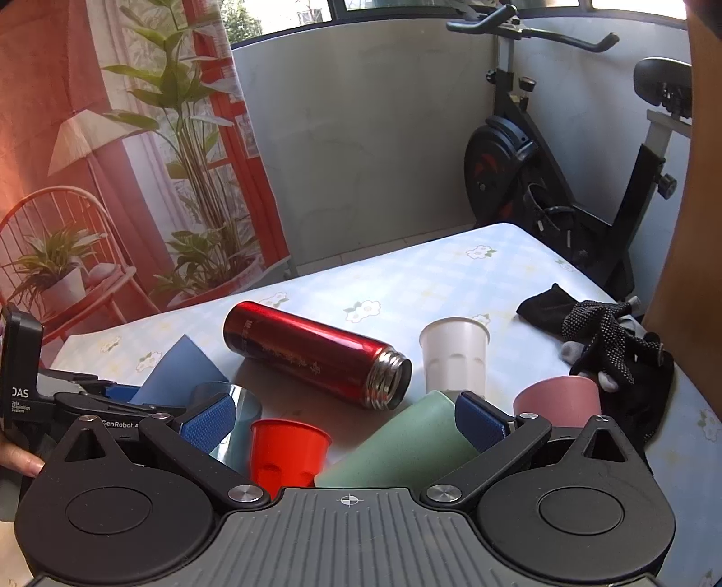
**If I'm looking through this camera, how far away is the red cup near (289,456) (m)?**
0.221

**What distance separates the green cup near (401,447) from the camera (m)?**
0.197

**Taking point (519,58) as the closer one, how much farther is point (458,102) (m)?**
0.243

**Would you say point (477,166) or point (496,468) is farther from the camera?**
point (477,166)

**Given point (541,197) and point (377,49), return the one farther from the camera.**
point (377,49)

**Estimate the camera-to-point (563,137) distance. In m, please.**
0.910

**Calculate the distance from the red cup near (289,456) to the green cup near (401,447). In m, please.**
0.080

